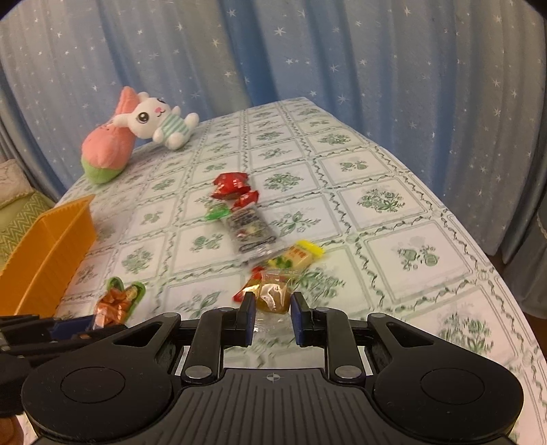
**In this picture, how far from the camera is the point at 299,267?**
The camera is 22.0 cm from the point at 299,267.

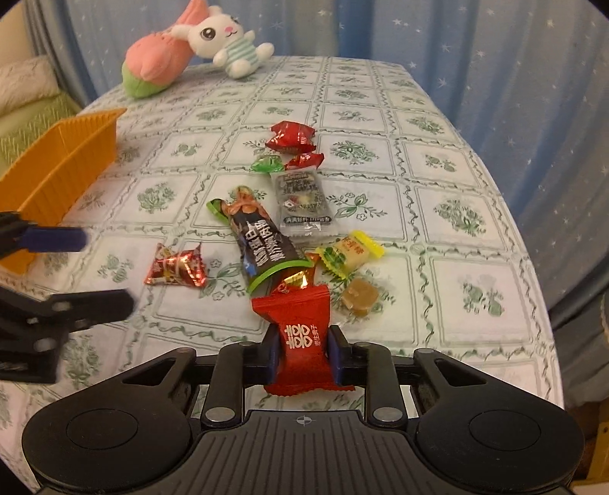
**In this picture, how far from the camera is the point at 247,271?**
The camera is 18.9 cm from the point at 247,271.

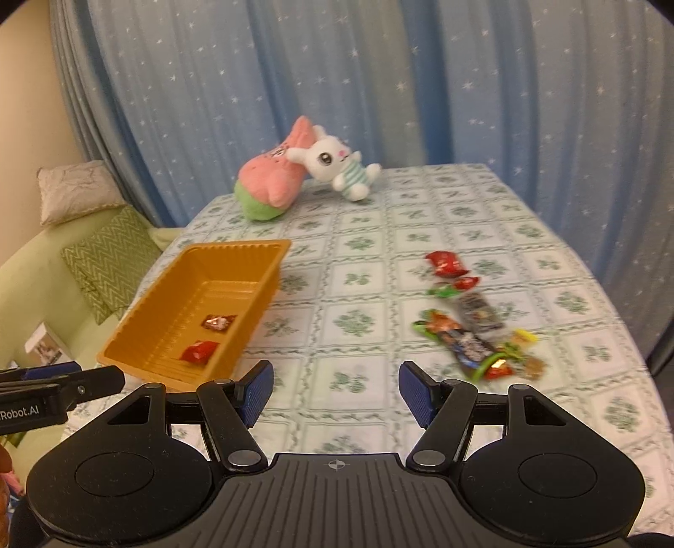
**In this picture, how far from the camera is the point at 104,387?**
The camera is 15.0 cm from the point at 104,387.

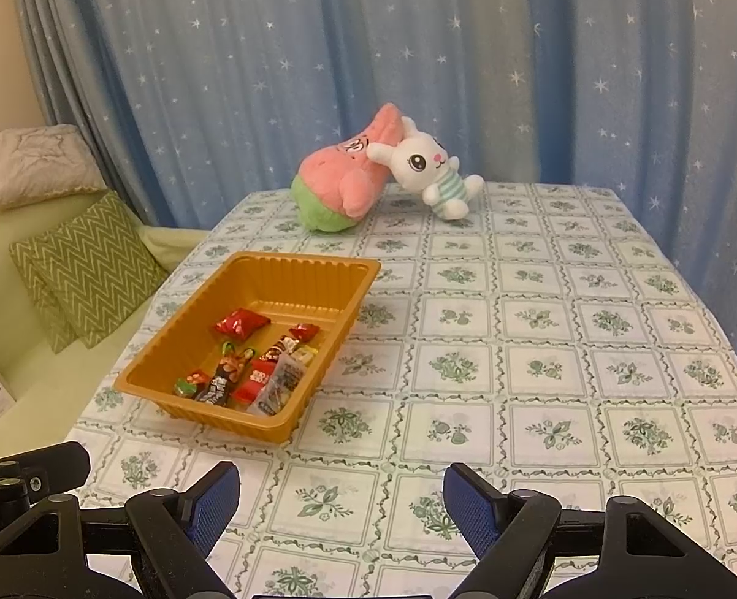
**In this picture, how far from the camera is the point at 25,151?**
The camera is 114.7 cm from the point at 25,151.

